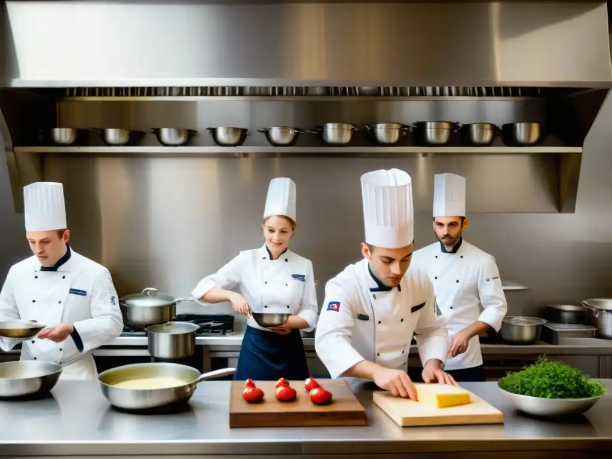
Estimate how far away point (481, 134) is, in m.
3.986
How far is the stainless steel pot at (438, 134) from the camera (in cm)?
395.7
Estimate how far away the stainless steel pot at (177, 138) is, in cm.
397.3
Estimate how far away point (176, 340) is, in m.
3.527
